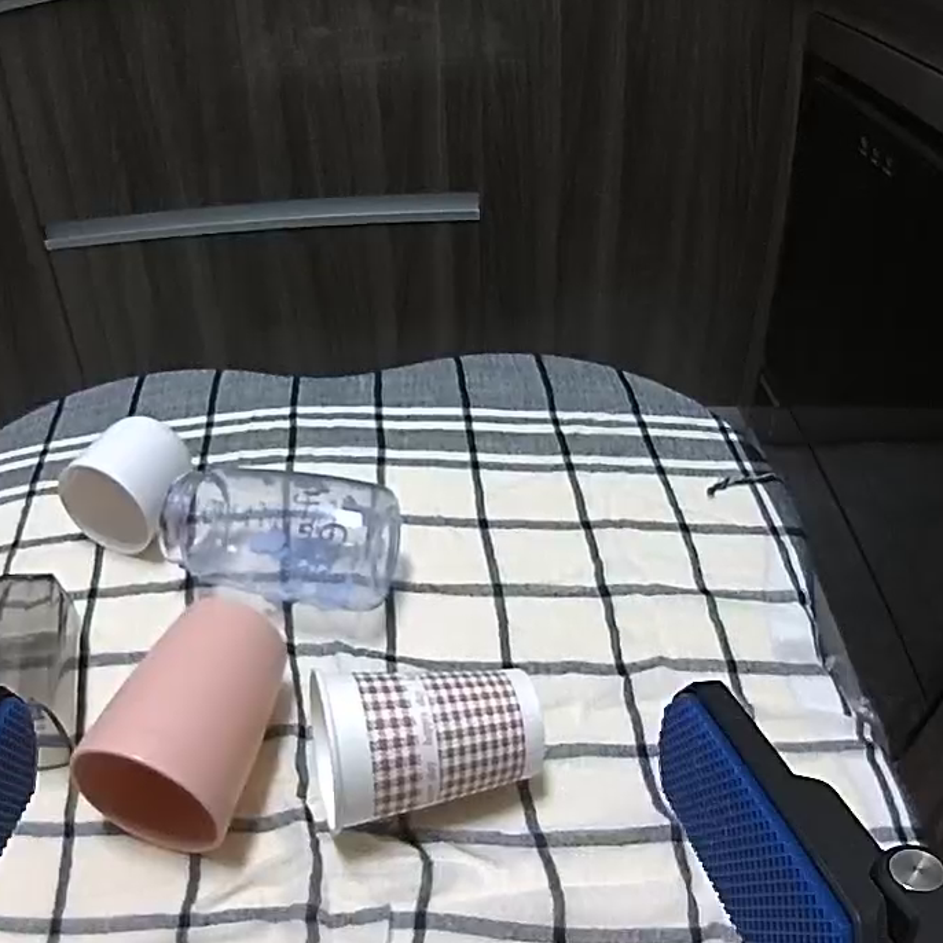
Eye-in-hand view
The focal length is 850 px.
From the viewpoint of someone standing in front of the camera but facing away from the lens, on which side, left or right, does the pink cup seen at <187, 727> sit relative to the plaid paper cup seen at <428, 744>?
Left
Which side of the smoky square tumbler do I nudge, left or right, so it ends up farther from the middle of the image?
Right
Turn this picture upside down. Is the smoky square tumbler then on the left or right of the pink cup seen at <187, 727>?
Right
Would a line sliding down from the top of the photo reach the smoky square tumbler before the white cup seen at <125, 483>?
No
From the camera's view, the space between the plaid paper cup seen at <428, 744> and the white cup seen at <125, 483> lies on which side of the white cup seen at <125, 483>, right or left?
Right
